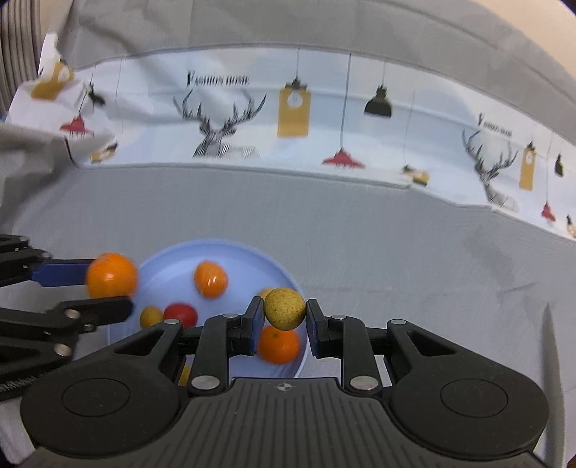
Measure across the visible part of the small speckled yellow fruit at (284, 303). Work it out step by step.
Real size: about 2.3 cm
Endpoints: (284, 287), (284, 330)
Size in pixels = 330 - 287 = 43 px
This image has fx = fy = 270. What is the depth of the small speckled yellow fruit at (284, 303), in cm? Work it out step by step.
Distance from the camera = focal length * real size / size in pixels = 270 * 2.3 / 43 = 14.4 cm
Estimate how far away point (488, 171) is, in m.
0.499
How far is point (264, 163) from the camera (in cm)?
45.4
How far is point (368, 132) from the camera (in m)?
0.505
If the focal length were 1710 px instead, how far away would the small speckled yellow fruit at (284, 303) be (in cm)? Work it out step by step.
Distance from the camera = focal length * real size / size in pixels = 1710 * 2.3 / 43 = 91.5 cm
